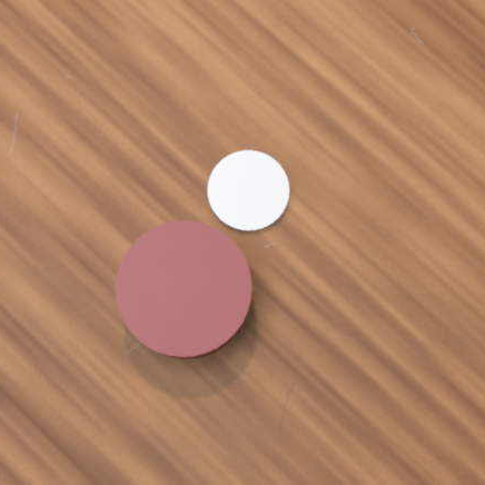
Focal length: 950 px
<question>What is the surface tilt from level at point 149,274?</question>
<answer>0°</answer>
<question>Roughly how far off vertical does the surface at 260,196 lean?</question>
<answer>90°</answer>
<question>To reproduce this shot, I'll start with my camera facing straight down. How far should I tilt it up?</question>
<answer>9°</answer>
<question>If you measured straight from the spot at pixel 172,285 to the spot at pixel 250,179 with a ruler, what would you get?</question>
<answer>4 centimeters</answer>
